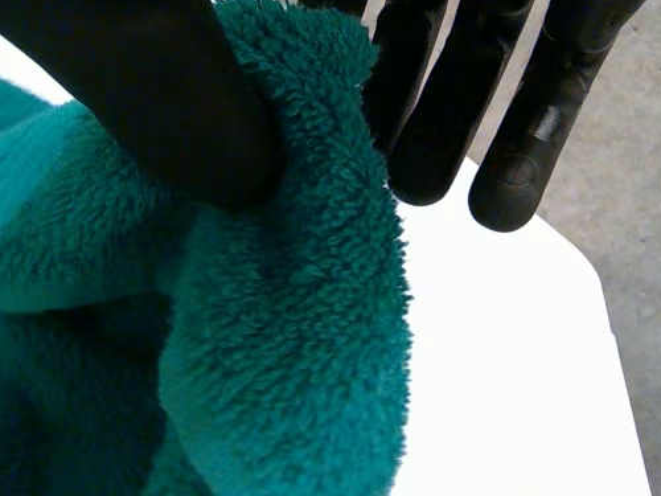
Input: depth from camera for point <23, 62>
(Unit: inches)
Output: 12.8 in
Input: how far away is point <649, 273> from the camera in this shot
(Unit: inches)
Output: 28.0 in
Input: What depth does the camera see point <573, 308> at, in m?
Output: 0.561 m
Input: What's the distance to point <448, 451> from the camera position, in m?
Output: 0.311 m
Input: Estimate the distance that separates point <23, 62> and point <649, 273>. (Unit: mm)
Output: 761 mm
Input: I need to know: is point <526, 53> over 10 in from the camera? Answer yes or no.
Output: Yes
